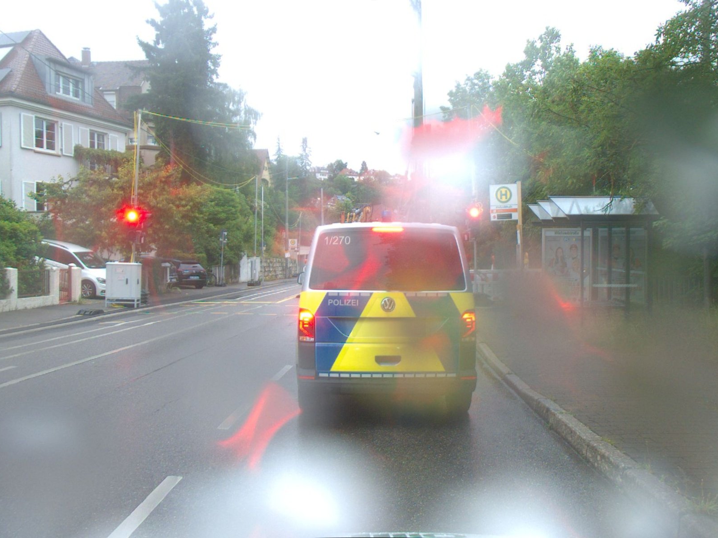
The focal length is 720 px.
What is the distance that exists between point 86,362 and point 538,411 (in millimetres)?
6974

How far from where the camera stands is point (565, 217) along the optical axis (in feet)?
52.5

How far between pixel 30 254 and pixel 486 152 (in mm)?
21301

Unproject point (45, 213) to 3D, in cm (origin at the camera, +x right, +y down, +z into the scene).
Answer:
(-1429, -243, 3327)

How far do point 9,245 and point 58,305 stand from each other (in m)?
2.58

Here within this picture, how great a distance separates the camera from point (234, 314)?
20713mm

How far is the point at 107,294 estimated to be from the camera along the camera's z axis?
2261 cm

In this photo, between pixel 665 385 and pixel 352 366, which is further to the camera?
pixel 665 385

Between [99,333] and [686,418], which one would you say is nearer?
[686,418]

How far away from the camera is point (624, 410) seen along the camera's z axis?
23.0 ft

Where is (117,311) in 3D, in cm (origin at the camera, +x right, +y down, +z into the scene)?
(-696, 117, 2106)

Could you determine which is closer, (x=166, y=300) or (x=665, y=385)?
(x=665, y=385)

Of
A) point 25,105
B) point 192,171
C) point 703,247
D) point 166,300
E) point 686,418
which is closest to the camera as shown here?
point 686,418

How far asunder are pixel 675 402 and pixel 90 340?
10767 mm

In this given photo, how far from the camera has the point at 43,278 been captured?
873 inches

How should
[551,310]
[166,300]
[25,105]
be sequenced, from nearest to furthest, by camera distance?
[551,310], [166,300], [25,105]

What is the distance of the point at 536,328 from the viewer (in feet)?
51.7

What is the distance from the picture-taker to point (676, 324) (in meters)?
12.3

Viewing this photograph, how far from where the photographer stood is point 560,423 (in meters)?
6.98

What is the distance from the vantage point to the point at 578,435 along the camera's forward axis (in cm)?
629

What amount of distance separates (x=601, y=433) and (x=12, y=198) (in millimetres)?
33436

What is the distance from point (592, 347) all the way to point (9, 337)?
11306 millimetres

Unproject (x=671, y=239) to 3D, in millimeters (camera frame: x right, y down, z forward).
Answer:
(8125, -733, 18683)
